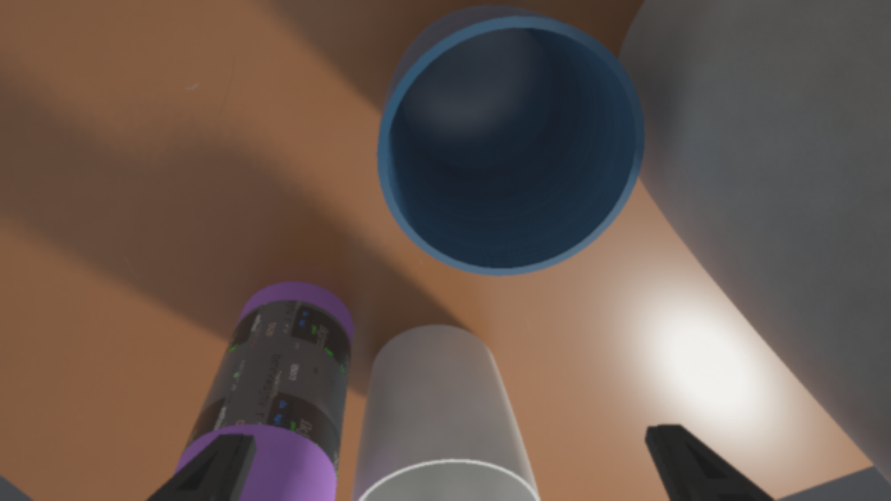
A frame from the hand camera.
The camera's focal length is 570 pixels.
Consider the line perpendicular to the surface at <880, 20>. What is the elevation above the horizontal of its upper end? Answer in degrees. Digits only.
1
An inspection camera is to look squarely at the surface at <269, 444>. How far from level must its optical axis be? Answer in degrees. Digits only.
0
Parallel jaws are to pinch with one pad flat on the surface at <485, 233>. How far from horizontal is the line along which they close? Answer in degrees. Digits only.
2
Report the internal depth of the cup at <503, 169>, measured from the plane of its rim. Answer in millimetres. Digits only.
74
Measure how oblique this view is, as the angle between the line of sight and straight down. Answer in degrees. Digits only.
29
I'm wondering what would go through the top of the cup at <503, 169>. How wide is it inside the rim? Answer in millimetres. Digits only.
69
